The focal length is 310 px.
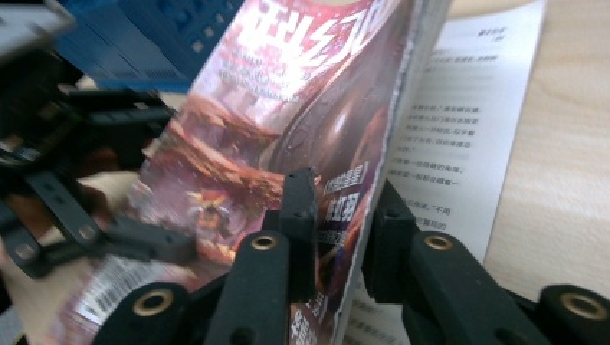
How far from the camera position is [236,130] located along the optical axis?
0.190 metres

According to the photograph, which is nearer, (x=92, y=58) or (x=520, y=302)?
(x=520, y=302)

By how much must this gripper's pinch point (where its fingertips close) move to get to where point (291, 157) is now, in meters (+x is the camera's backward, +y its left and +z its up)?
(-0.054, 0.016, 0.014)

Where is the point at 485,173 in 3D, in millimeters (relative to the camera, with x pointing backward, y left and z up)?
(-134, -78, 0)

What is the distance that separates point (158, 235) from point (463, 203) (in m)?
0.147

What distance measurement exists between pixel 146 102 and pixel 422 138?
0.175 m

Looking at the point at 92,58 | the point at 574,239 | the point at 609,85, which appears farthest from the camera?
the point at 92,58

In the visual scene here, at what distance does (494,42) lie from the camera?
0.554 ft

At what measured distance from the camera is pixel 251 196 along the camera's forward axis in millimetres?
174

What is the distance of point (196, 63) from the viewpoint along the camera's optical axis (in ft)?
0.951

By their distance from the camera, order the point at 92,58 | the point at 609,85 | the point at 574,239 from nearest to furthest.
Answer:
the point at 574,239, the point at 609,85, the point at 92,58

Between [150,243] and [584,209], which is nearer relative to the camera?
[584,209]

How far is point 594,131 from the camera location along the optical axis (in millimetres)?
123

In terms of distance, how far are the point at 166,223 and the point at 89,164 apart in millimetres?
73

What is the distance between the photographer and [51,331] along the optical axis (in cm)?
20.4

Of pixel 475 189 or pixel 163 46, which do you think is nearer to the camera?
pixel 475 189

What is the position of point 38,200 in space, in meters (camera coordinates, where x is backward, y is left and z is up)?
(-0.161, 0.138, -0.015)

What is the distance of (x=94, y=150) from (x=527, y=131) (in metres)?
0.227

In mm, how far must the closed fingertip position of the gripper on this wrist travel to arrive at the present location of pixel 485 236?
65

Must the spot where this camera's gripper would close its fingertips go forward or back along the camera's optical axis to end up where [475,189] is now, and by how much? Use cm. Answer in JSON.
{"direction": "forward", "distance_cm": 2.0}

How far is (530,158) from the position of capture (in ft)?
0.423

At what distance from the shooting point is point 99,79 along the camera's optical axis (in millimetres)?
414

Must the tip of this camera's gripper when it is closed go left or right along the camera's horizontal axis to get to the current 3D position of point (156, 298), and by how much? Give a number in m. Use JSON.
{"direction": "left", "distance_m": 0.036}

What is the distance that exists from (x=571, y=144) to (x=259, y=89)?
0.510ft

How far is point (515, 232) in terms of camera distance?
0.385ft

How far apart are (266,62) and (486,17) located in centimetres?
13.2

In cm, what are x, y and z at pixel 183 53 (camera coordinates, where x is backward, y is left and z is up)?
(-27.9, 10.8, 10.6)
